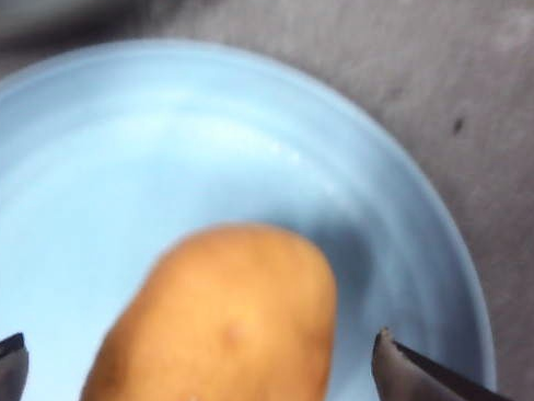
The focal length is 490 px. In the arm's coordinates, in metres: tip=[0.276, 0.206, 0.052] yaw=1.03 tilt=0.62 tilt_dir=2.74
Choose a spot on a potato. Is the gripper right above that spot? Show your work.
Potato: at (216, 364)
Spot straight below the gripper: (202, 347)
Offset right in the picture ≈ 0.005 m
Offset up in the picture ≈ -0.005 m
Picture right, in the arm's axes = (cos(yaw), sin(yaw)) = (cos(1.03), sin(1.03)) = (0.515, 0.857)
Picture up, in the arm's axes = (-sin(yaw), cos(yaw)) = (-0.857, 0.515)
Move = offset right × picture right + offset up × picture up = 0.005 × (0.515, 0.857) + (-0.005) × (-0.857, 0.515) = (0.007, 0.002) m
Target = tip + move = (0.276, 0.206) + (0.007, 0.002) = (0.283, 0.208) m
Distance to move = √(0.007² + 0.002²) = 0.007 m
Lined up (within 0.02 m)? 0.007 < 0.02, so yes
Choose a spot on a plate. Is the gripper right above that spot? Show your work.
Plate: at (64, 187)
Spot straight below the gripper: (202, 347)
Offset right in the picture ≈ -0.053 m
Offset up in the picture ≈ 0.057 m
Picture right, in the arm's axes = (cos(yaw), sin(yaw)) = (cos(1.03), sin(1.03)) = (0.515, 0.857)
Picture up, in the arm's axes = (-sin(yaw), cos(yaw)) = (-0.857, 0.515)
Move = offset right × picture right + offset up × picture up = -0.053 × (0.515, 0.857) + 0.057 × (-0.857, 0.515) = (-0.076, -0.016) m
Target = tip + move = (0.276, 0.206) + (-0.076, -0.016) = (0.200, 0.190) m
Distance to move = √((-0.076)² + (-0.016)²) = 0.078 m
Lined up (within 0.02 m)? 0.078 ≥ 0.02, so no
